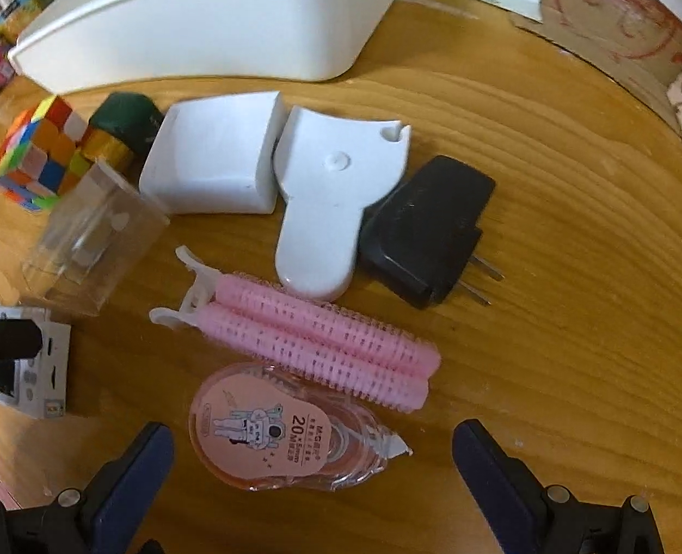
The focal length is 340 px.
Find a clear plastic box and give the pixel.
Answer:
(98, 237)

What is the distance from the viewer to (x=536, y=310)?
12.4 cm

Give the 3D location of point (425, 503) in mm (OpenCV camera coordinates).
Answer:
(34, 84, 104)

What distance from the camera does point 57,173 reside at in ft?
0.468

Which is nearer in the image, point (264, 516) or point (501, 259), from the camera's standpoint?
point (264, 516)

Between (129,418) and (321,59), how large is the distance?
191 mm

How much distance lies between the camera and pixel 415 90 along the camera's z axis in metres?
0.159

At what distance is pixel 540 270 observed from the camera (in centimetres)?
12.8

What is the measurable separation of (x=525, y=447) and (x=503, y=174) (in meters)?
0.120

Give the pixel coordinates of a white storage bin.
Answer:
[223,13]

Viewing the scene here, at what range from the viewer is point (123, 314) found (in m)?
0.130

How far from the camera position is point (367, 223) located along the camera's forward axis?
11.4 centimetres

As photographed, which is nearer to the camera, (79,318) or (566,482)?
(566,482)

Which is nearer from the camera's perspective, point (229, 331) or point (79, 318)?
point (229, 331)

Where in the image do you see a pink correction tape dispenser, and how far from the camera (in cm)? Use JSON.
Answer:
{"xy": [277, 446], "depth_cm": 10.6}

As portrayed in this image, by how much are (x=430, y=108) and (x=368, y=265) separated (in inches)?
3.97

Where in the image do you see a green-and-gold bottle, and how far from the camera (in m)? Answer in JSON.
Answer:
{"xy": [120, 128], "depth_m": 0.127}

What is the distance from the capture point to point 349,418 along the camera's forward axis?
111 millimetres

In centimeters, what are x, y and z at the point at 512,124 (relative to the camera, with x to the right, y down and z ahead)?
(9.3, -8.5, 15.2)

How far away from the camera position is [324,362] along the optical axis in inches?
4.23

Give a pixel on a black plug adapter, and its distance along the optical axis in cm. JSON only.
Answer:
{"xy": [424, 231], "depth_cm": 11.0}

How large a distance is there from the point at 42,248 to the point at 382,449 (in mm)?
162
